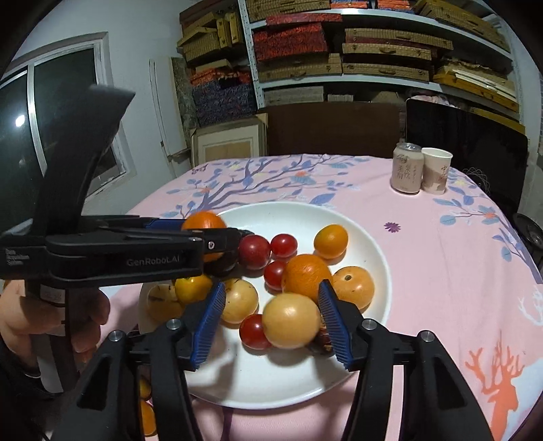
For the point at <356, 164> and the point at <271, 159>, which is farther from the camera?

the point at <271, 159>

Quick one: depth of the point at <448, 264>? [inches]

7.5 inches

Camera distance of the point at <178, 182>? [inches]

22.2 inches

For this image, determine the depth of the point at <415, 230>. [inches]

10.1 inches

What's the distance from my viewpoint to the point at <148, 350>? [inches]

2.5 inches

